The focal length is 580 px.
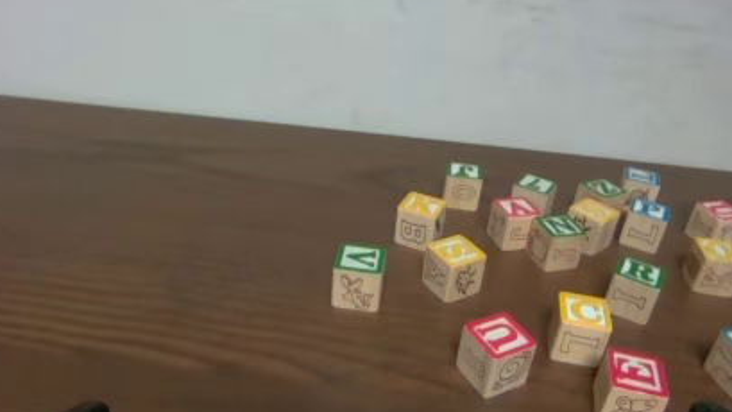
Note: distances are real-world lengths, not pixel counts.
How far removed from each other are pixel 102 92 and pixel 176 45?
10.1 centimetres

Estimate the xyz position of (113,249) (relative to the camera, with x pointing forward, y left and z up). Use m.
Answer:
(0.407, 0.173, -0.031)

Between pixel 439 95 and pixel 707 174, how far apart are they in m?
0.293

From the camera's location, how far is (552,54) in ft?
1.853

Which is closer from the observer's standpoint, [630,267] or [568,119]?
[630,267]

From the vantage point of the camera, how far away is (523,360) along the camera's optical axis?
30.6 cm

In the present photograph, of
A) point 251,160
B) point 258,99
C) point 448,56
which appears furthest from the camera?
point 258,99

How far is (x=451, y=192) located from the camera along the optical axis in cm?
48.1

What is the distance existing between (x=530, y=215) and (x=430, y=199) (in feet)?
0.246

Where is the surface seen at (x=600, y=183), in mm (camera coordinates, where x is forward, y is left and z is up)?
(482, -198, 19)

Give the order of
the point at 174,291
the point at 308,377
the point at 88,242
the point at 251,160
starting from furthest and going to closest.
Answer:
1. the point at 251,160
2. the point at 88,242
3. the point at 174,291
4. the point at 308,377

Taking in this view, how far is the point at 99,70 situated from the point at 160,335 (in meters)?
0.386

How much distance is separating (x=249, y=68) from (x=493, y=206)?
300 millimetres

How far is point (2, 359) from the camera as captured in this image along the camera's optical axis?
315mm

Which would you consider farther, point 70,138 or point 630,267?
point 70,138

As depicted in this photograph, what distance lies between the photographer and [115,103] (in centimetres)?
63.5

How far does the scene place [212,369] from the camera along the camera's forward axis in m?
0.316

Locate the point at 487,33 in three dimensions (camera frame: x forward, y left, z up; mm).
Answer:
(561, -118, 166)

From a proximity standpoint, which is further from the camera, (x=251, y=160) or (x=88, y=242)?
(x=251, y=160)

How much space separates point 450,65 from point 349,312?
0.313m

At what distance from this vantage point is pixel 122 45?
1.978 feet

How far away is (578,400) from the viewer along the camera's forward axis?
0.312 meters

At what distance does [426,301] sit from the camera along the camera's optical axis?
1.240ft
